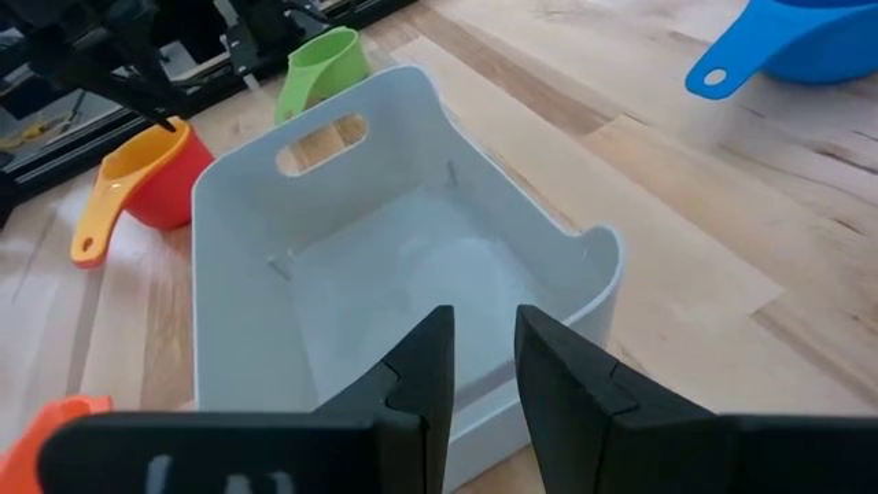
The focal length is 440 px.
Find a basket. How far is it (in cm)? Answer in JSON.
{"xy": [404, 231], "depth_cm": 28.2}
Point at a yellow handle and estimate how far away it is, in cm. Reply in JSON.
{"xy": [111, 192], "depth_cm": 33.1}
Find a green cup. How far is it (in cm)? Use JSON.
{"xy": [327, 62], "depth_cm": 40.6}
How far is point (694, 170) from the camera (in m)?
0.248
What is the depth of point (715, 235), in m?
0.217
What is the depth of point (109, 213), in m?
0.321
